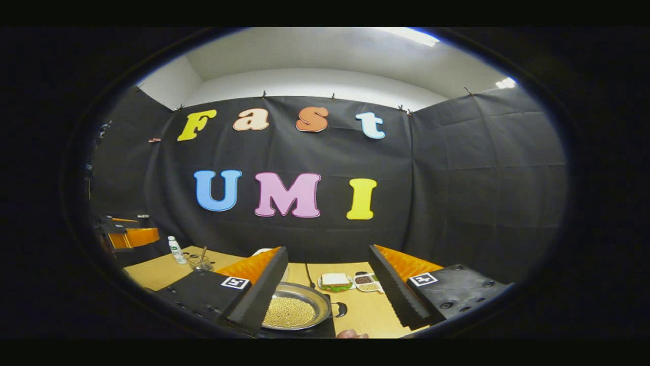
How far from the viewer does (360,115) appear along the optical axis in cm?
88.2

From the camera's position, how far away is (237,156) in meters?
0.791

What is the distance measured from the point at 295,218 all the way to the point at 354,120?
2.561ft

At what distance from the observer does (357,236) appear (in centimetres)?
88.1

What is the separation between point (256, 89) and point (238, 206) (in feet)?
3.225

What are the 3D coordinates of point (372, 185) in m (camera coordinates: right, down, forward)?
(0.284, -0.064, 0.890)

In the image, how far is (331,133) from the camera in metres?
0.858

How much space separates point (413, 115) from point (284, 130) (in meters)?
0.986

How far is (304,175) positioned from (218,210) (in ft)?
2.010

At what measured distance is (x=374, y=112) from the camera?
2.944 ft

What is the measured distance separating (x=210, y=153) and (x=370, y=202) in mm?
1071

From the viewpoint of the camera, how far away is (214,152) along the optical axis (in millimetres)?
734

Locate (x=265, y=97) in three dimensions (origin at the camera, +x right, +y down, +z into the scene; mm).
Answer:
(-422, -775, 787)

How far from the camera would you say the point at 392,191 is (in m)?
0.912

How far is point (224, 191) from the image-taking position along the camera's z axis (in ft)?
2.626

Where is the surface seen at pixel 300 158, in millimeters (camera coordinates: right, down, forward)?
(-137, -234, 835)

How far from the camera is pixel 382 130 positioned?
90.3 centimetres

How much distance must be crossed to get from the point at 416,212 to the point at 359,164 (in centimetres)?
52.1
